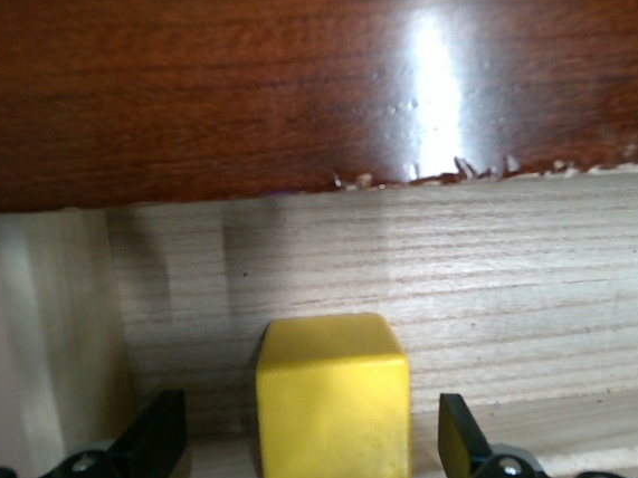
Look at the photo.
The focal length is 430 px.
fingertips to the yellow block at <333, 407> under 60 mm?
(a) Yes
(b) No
(a)
